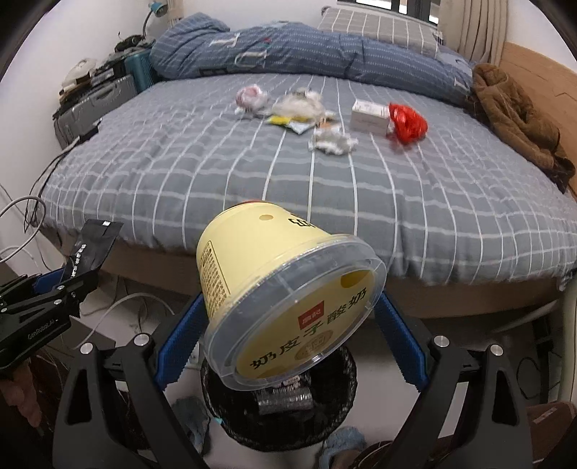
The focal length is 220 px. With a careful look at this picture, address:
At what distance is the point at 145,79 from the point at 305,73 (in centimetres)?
86.7

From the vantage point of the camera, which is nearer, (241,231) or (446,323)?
(241,231)

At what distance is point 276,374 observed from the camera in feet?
0.337

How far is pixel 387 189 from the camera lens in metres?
0.238

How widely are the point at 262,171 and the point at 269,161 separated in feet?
0.075

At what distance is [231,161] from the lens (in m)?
0.270

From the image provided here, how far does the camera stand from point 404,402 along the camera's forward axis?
1.534ft

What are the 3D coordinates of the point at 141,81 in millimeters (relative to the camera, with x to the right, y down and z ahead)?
(-817, -826, 762)

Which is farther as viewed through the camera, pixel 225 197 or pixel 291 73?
pixel 291 73

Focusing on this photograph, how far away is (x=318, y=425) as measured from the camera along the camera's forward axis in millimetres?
296

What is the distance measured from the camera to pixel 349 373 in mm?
337

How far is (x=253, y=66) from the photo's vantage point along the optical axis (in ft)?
2.468

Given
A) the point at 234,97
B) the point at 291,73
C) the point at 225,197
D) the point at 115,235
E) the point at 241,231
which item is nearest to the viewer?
the point at 241,231

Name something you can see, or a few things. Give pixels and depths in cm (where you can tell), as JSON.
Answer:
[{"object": "brown coat", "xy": [515, 118]}, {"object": "bed", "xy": [324, 187], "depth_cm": 23.8}, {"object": "red bag", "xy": [408, 122], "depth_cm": 28.5}, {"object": "yellow yogurt tub", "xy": [284, 299], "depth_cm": 6.8}, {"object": "rolled blue duvet", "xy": [307, 50], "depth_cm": 65.9}, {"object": "white box", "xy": [371, 115], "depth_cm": 32.9}]

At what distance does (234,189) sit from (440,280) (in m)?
0.280

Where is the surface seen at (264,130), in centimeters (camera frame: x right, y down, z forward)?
(-5.0, -18.0, 34.9)

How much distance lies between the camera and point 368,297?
10.3 centimetres

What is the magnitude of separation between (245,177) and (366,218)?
0.475ft
